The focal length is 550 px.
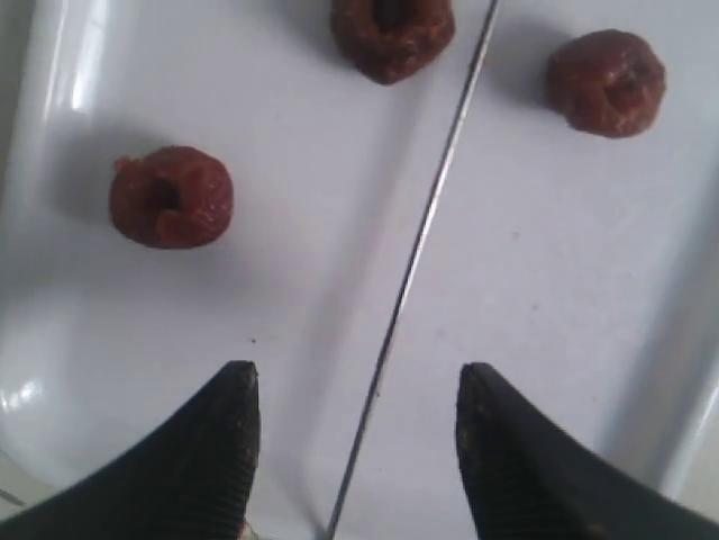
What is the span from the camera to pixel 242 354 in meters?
0.154

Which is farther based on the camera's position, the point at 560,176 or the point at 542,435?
the point at 560,176

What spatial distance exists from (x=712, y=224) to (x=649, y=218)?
17 mm

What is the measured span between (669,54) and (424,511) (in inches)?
5.55

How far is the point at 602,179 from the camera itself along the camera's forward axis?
0.478ft

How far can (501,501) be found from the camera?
0.299 feet

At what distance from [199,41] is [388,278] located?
77 mm

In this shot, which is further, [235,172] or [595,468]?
[235,172]

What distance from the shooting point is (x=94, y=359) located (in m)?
0.153

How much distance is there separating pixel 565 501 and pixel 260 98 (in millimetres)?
111

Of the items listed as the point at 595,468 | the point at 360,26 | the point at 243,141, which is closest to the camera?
the point at 595,468

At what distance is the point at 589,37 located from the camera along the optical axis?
0.131m

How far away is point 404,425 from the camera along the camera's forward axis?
0.159m

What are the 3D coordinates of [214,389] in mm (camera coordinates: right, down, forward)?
(-26, 25, 100)

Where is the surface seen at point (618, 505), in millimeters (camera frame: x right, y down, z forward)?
(32, 32, 69)

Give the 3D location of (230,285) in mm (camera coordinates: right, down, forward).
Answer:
(-34, 10, 150)

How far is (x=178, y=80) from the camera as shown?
0.456 ft

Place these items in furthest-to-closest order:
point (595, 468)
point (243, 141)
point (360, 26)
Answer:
point (243, 141), point (360, 26), point (595, 468)

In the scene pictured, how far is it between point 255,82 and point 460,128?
5.3 cm

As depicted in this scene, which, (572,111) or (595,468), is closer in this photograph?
(595,468)

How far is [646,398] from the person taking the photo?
0.517 feet

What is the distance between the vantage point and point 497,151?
14.4 centimetres

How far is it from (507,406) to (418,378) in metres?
0.062
